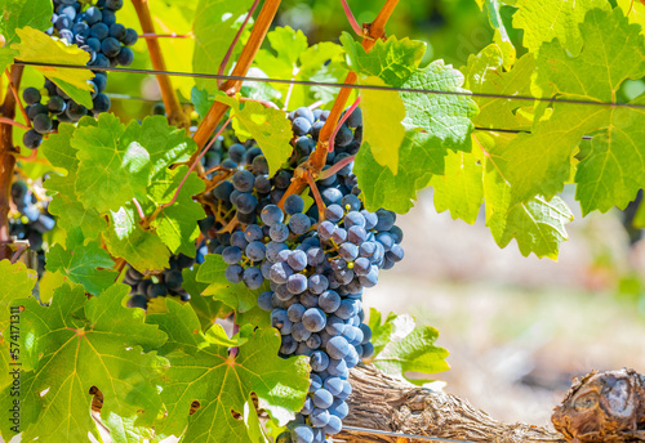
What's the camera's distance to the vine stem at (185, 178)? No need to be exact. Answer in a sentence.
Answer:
The distance from the camera to the vine stem at (185, 178) comes out to 74 centimeters.
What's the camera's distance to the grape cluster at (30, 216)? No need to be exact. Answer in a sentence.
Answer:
Along the camera's viewing axis, the grape cluster at (30, 216) is 87 centimeters out.
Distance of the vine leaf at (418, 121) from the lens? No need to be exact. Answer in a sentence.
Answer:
The vine leaf at (418, 121) has a depth from the camera of 66 centimeters.
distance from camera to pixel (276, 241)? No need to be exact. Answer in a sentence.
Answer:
The depth of pixel (276, 241) is 71 centimeters.
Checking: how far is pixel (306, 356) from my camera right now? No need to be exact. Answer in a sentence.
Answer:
Pixel (306, 356) appears at a camera distance of 71 centimeters.
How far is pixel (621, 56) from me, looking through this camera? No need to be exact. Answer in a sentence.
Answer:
The scene depth at pixel (621, 56) is 65 centimeters.
